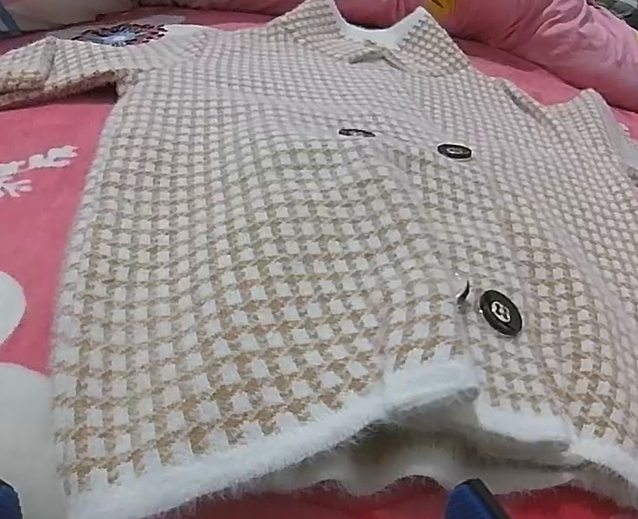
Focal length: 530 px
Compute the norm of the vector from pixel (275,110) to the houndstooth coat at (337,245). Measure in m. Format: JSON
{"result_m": 0.171}
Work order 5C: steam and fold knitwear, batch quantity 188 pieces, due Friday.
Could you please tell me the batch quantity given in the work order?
The batch quantity is 188 pieces.
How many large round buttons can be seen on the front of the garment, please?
Three
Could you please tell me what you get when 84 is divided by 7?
84 divided by 7 is 12.
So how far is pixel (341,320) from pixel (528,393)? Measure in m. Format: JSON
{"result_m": 0.089}
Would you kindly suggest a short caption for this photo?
Patterned coat spread on a bed
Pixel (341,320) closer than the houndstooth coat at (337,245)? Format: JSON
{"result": true}
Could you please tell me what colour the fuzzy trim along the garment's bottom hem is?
White
